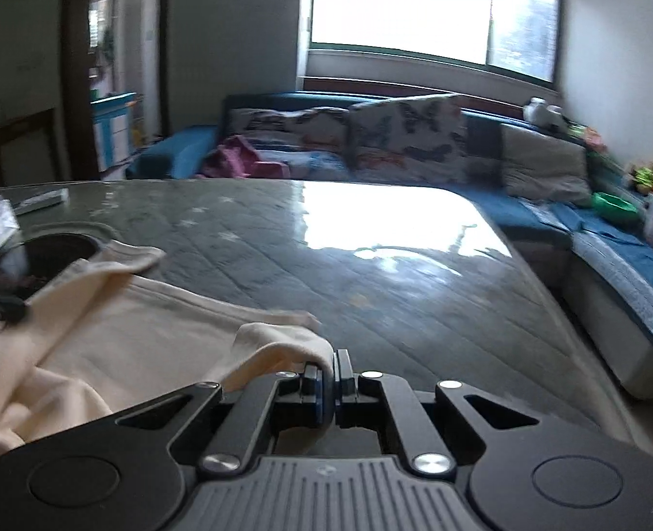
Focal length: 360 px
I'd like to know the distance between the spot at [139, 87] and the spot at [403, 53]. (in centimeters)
The straight-line distance between the spot at [139, 87] and the spot at [403, 53] is 311 cm.
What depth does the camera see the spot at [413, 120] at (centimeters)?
Measured from the camera, the spot at [413, 120] is 171 cm away.
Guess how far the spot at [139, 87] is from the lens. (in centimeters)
The range from the camera to the spot at [139, 87] is 353 cm.
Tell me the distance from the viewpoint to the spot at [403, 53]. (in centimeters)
The spot at [403, 53] appears at a camera distance of 235 cm.
